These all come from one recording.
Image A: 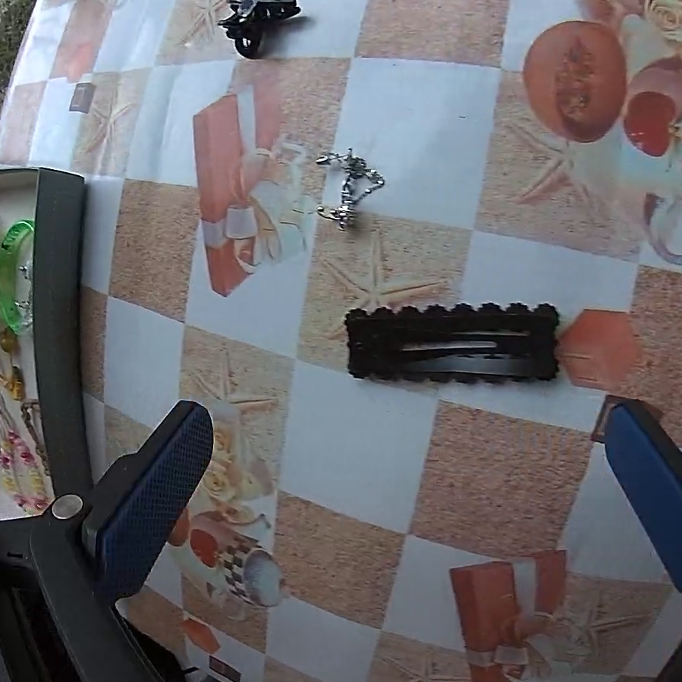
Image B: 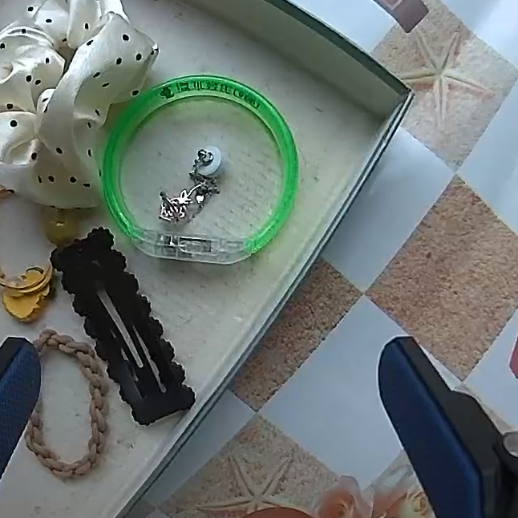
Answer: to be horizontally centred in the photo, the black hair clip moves right.
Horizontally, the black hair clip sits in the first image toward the right.
